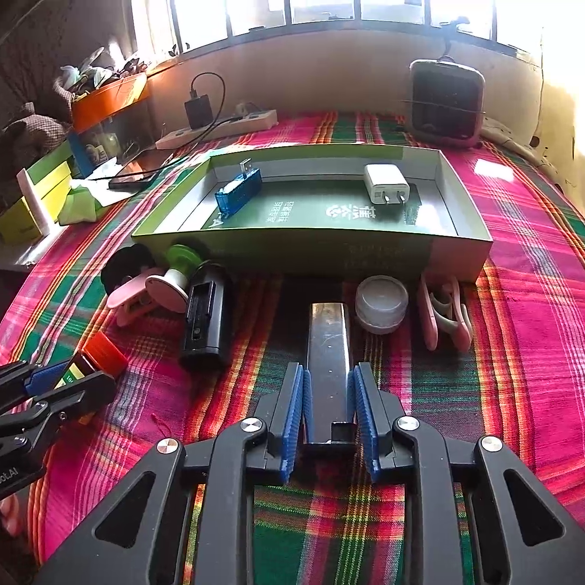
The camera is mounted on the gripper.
Which side of the white cap seen at (380, 301), left or right, should a spoon go if it must sit between the white cap seen at (380, 301) and the power strip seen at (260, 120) in the picture?
Answer: Left.
To push the power strip closer to the white charger, which way in the camera image should the gripper shove it, right or left?
Answer: Right.
Considering only the white charger and the power strip, is the power strip in the background or the foreground?
Answer: The background.
If a depth image from this camera shows near things brighter, would the white charger appear brighter than the power strip?
Answer: Yes.
